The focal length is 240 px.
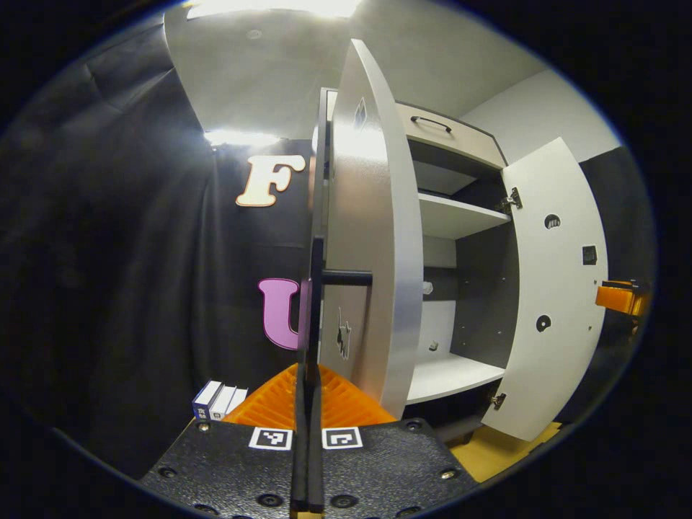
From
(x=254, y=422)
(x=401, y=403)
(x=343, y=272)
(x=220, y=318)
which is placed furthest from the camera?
(x=220, y=318)

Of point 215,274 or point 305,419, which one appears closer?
point 305,419

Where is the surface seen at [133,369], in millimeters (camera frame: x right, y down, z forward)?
(-358, 223, 225)

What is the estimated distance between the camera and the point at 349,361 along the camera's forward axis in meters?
0.131

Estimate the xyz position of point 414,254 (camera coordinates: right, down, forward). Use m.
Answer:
(0.030, -0.002, 0.097)

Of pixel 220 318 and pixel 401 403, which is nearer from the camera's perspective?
pixel 401 403

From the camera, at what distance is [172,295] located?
329mm

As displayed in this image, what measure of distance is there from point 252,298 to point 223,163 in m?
0.357

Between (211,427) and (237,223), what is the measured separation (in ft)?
1.447

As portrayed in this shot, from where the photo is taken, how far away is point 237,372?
366 mm

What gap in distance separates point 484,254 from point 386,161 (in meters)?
0.261

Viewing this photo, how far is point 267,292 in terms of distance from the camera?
416mm

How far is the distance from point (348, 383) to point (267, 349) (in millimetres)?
361

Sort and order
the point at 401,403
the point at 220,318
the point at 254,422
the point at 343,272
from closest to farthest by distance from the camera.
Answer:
the point at 254,422, the point at 401,403, the point at 343,272, the point at 220,318

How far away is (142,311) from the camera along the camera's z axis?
0.888 feet

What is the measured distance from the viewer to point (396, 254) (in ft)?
0.315

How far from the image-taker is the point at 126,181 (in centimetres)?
23.9

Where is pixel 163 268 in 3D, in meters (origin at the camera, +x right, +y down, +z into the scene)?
(-0.325, 0.018, 0.320)

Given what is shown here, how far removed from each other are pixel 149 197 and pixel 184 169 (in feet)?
0.360

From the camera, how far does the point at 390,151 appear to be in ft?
0.335

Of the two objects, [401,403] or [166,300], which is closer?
[401,403]

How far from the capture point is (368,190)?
123 mm

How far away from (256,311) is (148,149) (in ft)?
1.420
